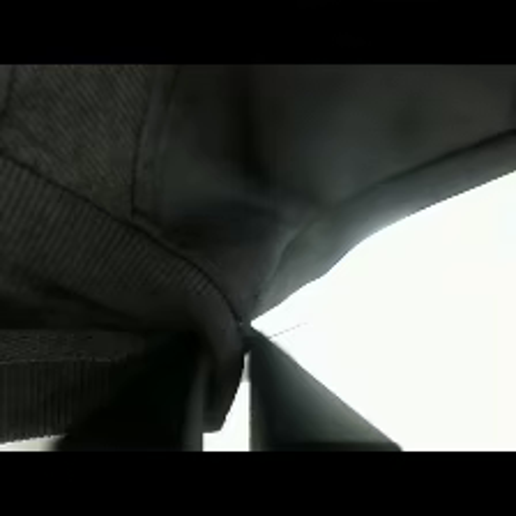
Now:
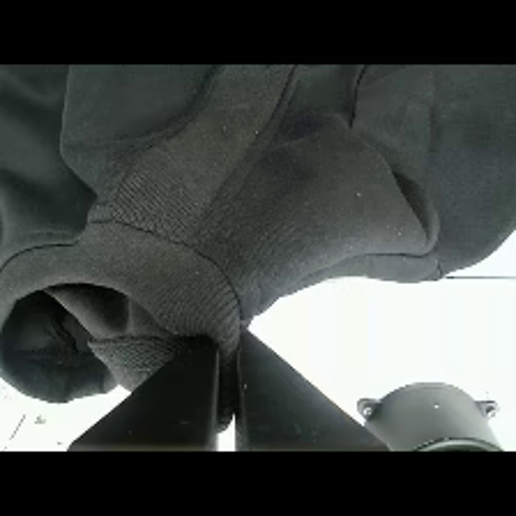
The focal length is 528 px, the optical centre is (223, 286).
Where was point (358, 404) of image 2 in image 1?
out of view
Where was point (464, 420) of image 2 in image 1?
out of view
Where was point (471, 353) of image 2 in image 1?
out of view
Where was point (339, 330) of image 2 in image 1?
out of view
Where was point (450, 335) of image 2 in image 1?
out of view
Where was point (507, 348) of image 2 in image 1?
out of view
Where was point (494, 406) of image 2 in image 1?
out of view
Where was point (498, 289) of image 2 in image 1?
out of view
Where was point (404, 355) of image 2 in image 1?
out of view
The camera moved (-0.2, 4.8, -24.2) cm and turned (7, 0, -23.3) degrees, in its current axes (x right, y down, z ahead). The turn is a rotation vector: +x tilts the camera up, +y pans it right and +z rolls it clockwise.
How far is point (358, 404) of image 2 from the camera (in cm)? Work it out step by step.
Same point in image 1: out of view, so can't triangulate
Depth ≈ 45.2 cm
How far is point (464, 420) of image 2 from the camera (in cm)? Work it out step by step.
Same point in image 1: out of view, so can't triangulate
Depth ≈ 39.9 cm
